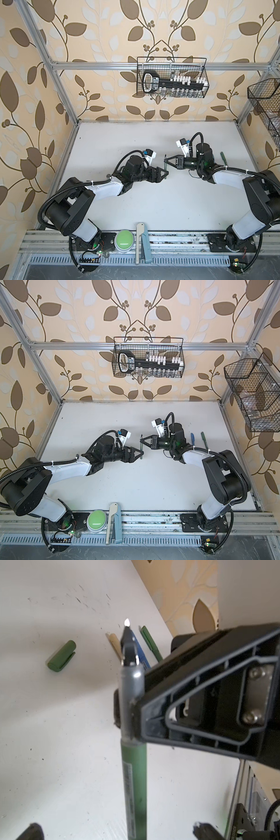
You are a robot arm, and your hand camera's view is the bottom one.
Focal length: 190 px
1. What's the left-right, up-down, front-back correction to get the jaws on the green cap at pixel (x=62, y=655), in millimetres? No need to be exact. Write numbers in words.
Left: seventy-five millimetres, up: forty-nine millimetres, forward: two hundred two millimetres.
